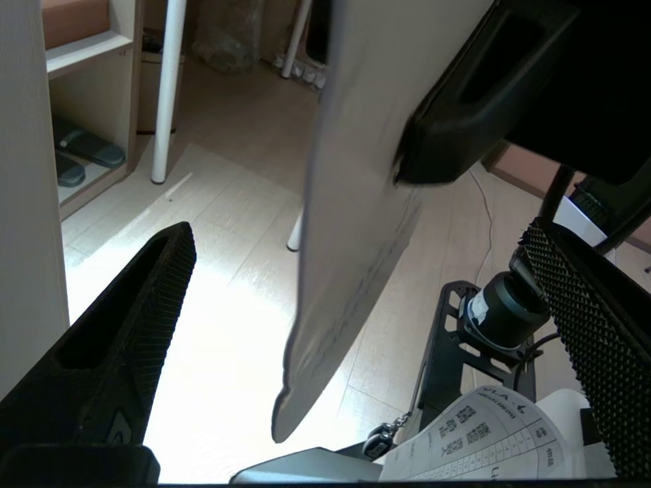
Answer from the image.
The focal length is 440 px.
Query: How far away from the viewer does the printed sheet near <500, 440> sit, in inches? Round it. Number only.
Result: 11
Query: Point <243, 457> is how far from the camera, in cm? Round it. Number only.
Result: 93
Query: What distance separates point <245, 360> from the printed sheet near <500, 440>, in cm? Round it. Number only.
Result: 87
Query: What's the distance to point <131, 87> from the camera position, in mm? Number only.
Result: 1157
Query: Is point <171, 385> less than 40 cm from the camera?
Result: no
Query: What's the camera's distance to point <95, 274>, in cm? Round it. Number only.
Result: 109
